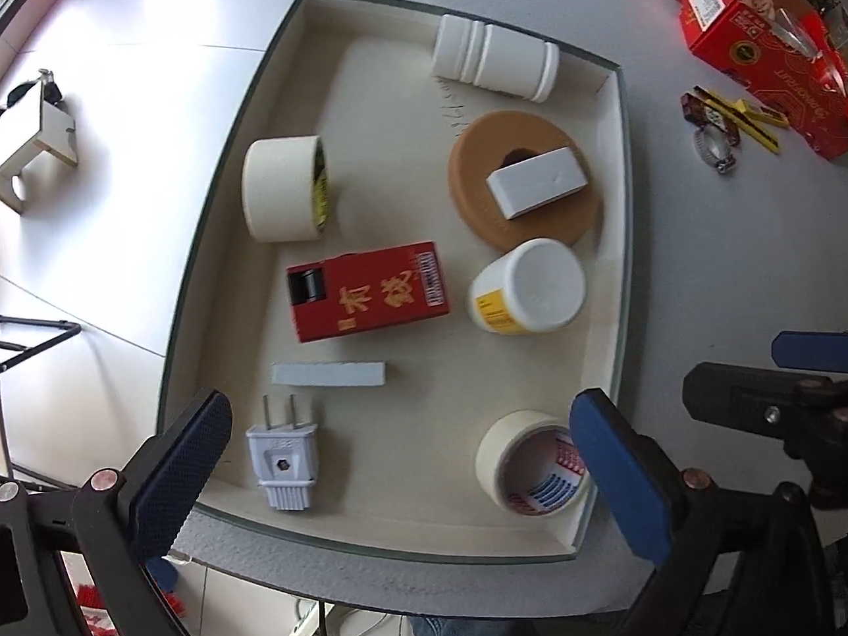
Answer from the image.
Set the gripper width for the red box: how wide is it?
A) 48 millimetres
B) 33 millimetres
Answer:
B) 33 millimetres
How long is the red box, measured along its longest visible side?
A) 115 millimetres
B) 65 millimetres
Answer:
B) 65 millimetres
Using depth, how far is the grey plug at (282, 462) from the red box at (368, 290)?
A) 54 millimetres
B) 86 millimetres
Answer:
B) 86 millimetres
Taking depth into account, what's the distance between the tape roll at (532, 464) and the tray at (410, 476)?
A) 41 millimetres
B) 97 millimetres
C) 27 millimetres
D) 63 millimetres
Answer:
D) 63 millimetres
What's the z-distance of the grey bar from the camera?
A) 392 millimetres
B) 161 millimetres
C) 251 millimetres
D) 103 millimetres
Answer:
B) 161 millimetres
